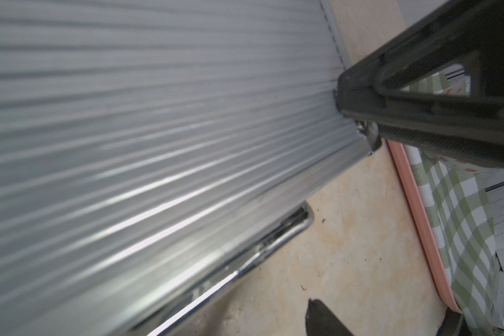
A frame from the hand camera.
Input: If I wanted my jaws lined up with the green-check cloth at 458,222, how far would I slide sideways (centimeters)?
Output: right by 33.7 centimeters
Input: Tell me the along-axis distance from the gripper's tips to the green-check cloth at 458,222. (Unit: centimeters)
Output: 18.8 centimeters
